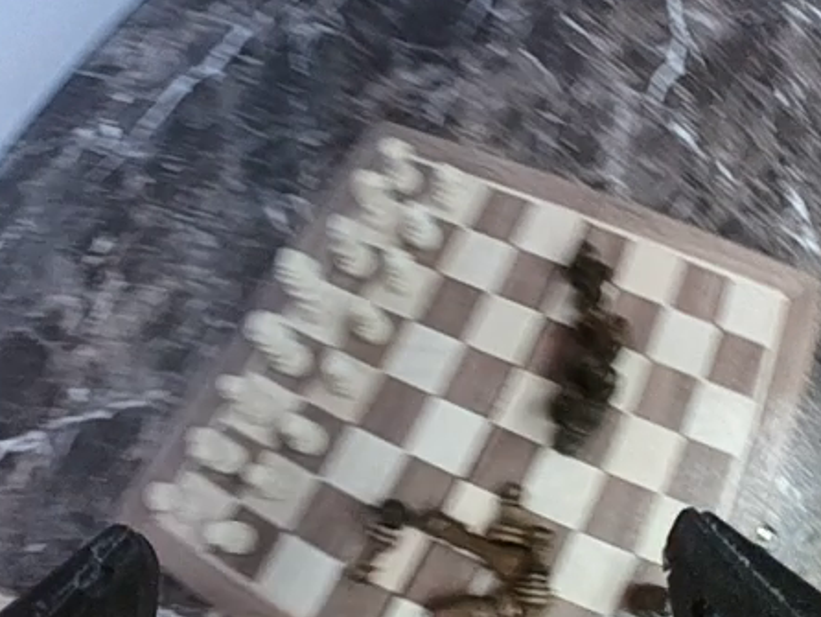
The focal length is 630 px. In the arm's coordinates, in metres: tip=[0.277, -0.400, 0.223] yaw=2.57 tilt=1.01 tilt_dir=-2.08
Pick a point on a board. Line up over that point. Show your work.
Board: at (444, 420)
Going straight down, the gripper lands at: (456, 586)
Offset right in the image ~ -0.003 m
Offset up in the image ~ 0.079 m
Image right, in the arm's axes = (cos(yaw), sin(yaw)) = (cos(2.57), sin(2.57)) = (-0.841, 0.541)
Image up, in the arm's axes = (-sin(yaw), cos(yaw)) = (-0.541, -0.841)
Move = offset right * image right + offset up * image up = -0.003 * (-0.841, 0.541) + 0.079 * (-0.541, -0.841) = (-0.040, -0.068) m
New position = tip + move = (0.277, -0.400) + (-0.040, -0.068) = (0.237, -0.468) m
Distance to move = sqrt((-0.040)**2 + (-0.068)**2) = 0.079 m
Lined up already (within 0.02 m)? 0.079 >= 0.02, so no
